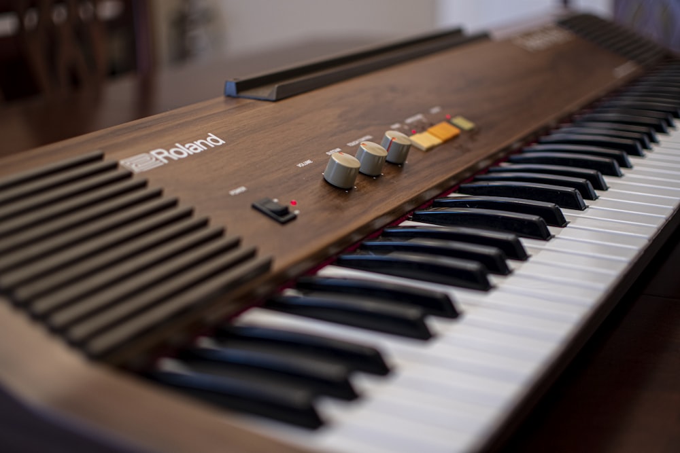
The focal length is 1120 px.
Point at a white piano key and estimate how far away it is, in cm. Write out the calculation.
Pixel: (407, 349)
Edge pixels: (244, 314), (524, 373)
Size in pixels = sqrt((524 - 244)^2 + (373 - 314)^2) = 286 px
True size ≈ 13.2 cm
Depth = focal length * true size / size in pixels = 1120 * 13.2 / 286 = 51.7 cm
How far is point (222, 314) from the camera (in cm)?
53.0
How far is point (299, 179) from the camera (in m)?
0.64
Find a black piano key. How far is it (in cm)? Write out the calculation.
Pixel: (275, 365)
Edge pixels: (183, 350), (355, 391)
Size in pixels = sqrt((355 - 183)^2 + (391 - 350)^2) = 177 px
True size ≈ 7.8 cm
Depth = focal length * true size / size in pixels = 1120 * 7.8 / 177 = 49.4 cm
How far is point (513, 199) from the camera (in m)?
0.68
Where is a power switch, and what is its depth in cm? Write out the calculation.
Pixel: (275, 210)
Edge pixels: (255, 202), (294, 218)
Size in pixels = sqrt((294 - 255)^2 + (218 - 202)^2) = 42 px
True size ≈ 2.2 cm
Depth = focal length * true size / size in pixels = 1120 * 2.2 / 42 = 58.7 cm
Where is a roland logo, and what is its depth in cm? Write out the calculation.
Pixel: (169, 154)
Edge pixels: (122, 165), (224, 140)
Size in pixels = sqrt((224 - 122)^2 + (165 - 140)^2) = 105 px
True size ≈ 5.8 cm
Depth = focal length * true size / size in pixels = 1120 * 5.8 / 105 = 61.9 cm
